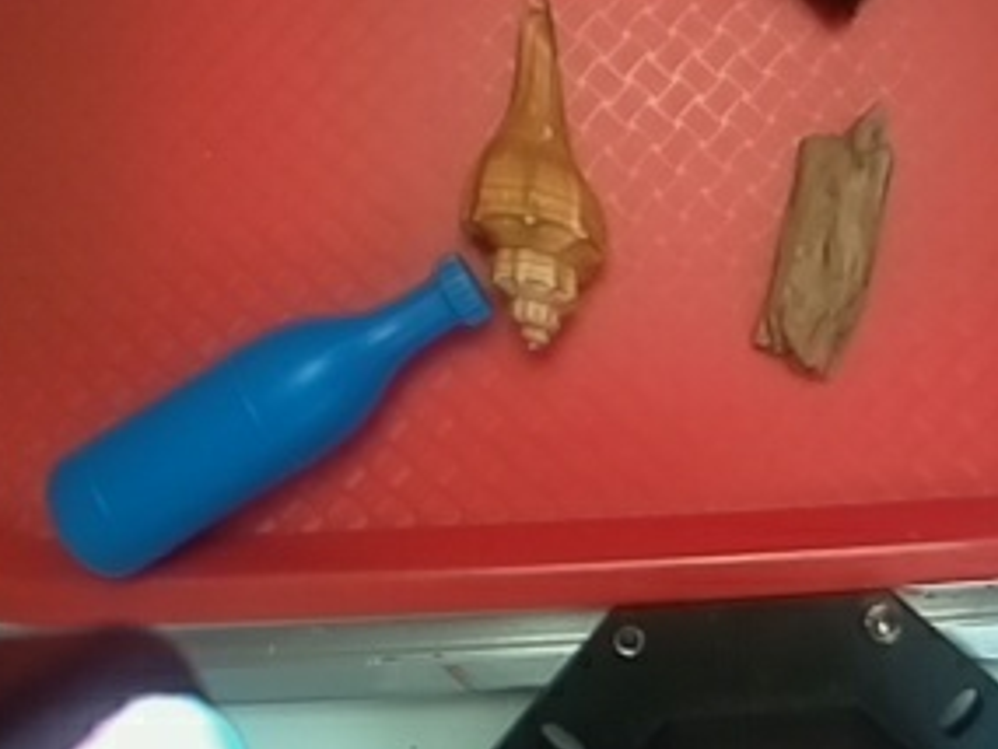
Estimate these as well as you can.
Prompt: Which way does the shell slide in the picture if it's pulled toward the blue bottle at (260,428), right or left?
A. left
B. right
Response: A

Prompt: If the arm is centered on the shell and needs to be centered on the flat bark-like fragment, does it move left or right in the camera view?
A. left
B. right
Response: B

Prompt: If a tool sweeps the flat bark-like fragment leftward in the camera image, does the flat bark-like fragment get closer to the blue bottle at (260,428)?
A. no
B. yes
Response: B

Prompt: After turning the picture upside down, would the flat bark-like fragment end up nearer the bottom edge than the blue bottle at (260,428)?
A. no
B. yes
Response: B

